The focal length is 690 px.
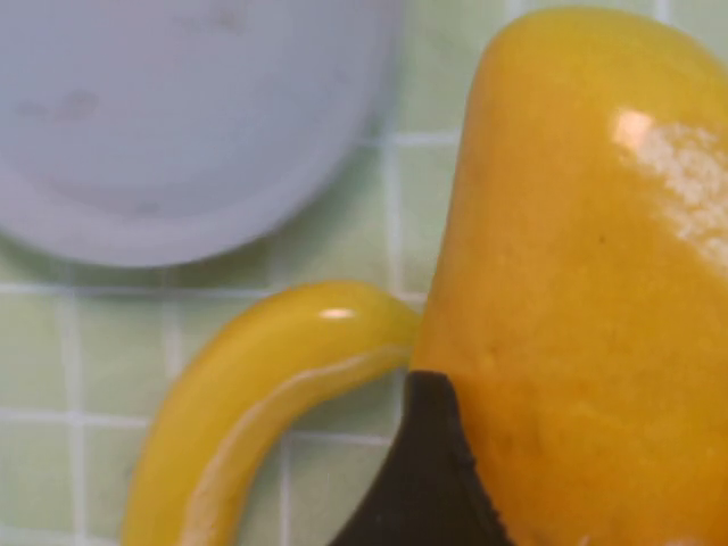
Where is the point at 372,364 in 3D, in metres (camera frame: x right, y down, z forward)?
(0.004, 0.022, 0.198)

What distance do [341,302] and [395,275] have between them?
0.031 m

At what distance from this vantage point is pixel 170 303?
245 mm

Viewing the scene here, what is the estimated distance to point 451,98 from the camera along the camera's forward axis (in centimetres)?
22.0

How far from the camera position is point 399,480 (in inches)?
3.03

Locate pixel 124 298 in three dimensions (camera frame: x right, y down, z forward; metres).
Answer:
(-0.085, 0.004, 0.249)

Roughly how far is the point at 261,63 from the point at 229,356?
0.342 feet

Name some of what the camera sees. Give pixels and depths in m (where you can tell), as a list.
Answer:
- glossy fruit (592, 296)
- banana (256, 403): 0.201 m

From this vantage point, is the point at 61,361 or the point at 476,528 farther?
the point at 61,361

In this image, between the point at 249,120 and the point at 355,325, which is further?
the point at 249,120

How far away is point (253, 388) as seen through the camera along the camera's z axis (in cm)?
20.0

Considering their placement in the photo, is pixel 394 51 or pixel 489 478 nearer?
pixel 489 478

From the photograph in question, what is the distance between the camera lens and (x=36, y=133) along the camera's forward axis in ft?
0.858

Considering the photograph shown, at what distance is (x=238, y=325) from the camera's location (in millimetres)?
208

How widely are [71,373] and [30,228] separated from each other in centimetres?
5.5

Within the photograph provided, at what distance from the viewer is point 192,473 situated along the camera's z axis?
0.675 feet

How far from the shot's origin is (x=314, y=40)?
23.3 cm

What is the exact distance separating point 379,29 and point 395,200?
55mm
